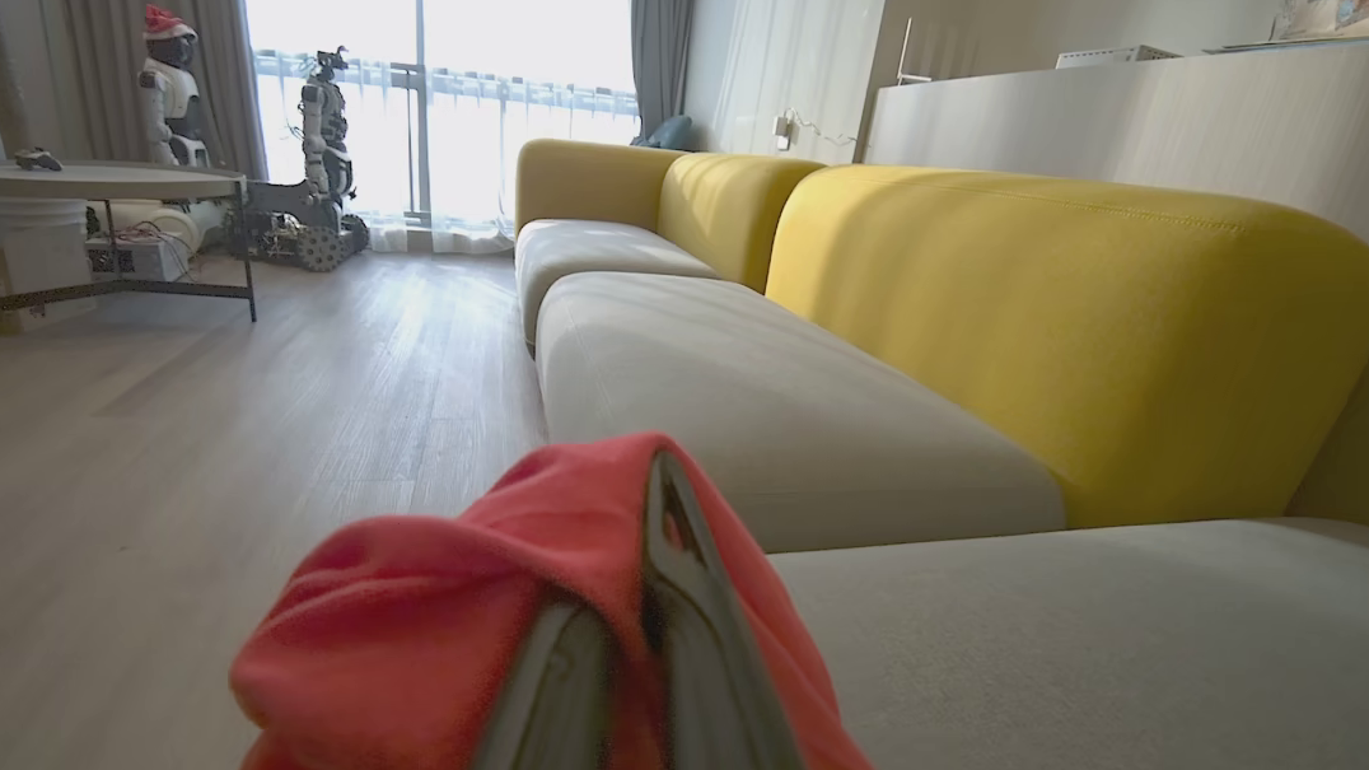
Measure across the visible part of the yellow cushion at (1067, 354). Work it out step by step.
Physical span ≈ 38.5 cm
Edge pixels: (1054, 474), (1086, 183)
Span in pixels = √((1086 - 1054)² + (474 - 183)²) = 293 px
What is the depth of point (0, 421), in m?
1.306
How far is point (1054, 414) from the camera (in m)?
0.776
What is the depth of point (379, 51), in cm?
335.7
